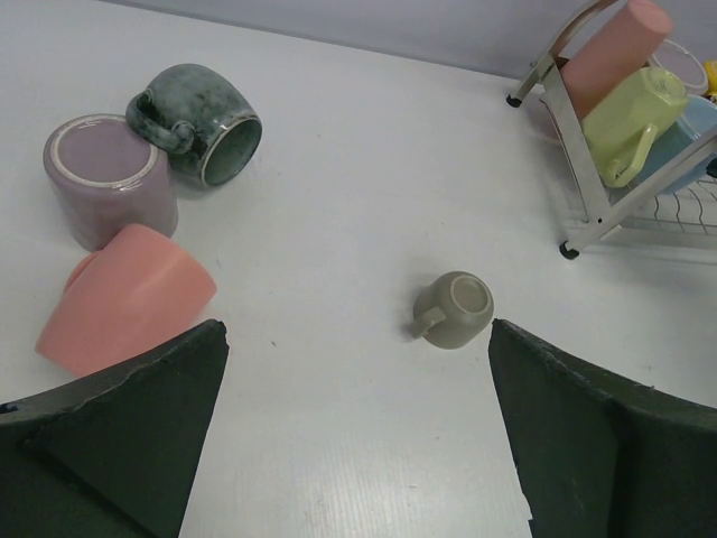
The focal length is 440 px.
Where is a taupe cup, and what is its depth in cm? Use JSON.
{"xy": [454, 308], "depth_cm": 38.1}
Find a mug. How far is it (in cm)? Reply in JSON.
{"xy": [191, 111], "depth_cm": 35.4}
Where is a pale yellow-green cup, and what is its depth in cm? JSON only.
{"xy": [621, 129], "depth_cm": 50.2}
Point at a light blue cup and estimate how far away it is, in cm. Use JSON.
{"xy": [698, 118], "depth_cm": 51.5}
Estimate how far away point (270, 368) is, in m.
0.365
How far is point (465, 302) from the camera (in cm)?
38.9
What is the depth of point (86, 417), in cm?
7.3
